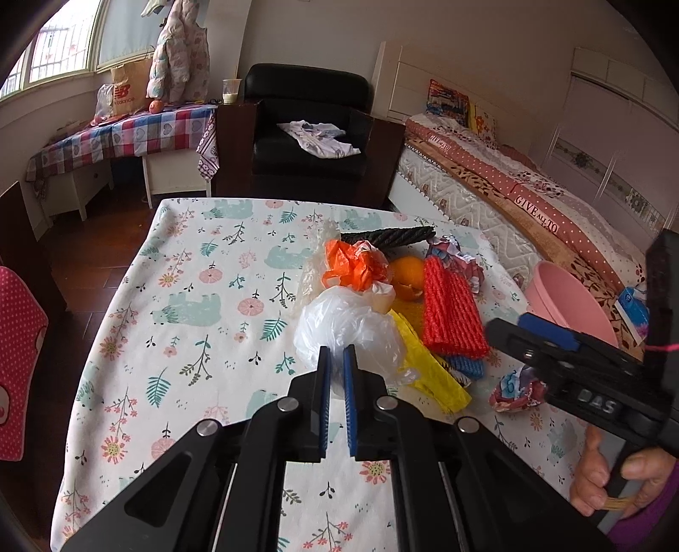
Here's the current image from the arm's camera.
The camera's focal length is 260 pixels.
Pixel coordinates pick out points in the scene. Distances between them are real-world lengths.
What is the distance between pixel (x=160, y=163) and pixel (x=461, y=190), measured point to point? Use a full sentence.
The segment joining pixel (x=160, y=163) and pixel (x=461, y=190) has a length of 138.9 cm.

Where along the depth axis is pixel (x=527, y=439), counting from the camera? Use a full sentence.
The distance from the camera to pixel (x=527, y=439) is 16.1 cm.

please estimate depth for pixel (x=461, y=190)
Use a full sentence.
Pixel (x=461, y=190) has a depth from the camera of 87.1 cm.

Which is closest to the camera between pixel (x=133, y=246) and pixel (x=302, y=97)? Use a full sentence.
Of pixel (x=133, y=246) and pixel (x=302, y=97), the camera is closer to pixel (x=133, y=246).

